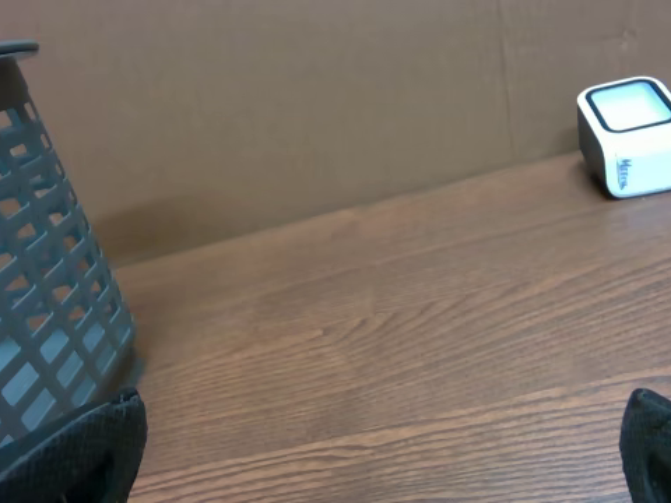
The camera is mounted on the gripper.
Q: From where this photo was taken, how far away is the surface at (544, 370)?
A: Around 29.4 centimetres
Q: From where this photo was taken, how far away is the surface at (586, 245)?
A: Around 39.6 centimetres
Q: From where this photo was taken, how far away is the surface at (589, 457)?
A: Around 23.4 centimetres
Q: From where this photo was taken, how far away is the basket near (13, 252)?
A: Around 31.7 centimetres
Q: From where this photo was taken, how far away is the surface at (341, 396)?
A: Around 33.4 centimetres
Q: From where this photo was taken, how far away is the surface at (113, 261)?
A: Around 69.9 centimetres
